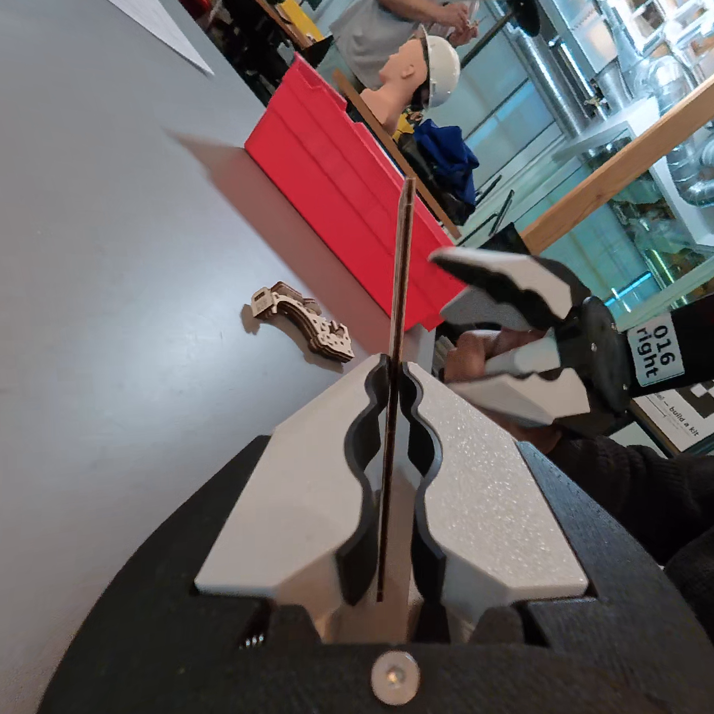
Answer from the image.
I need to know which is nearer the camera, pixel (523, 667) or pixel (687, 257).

pixel (523, 667)

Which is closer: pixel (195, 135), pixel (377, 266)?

pixel (195, 135)

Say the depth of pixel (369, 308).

approx. 475 millimeters

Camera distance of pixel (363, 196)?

approx. 460 millimeters

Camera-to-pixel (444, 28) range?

approx. 1978 millimeters

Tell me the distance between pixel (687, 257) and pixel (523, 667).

approx. 5682 millimeters

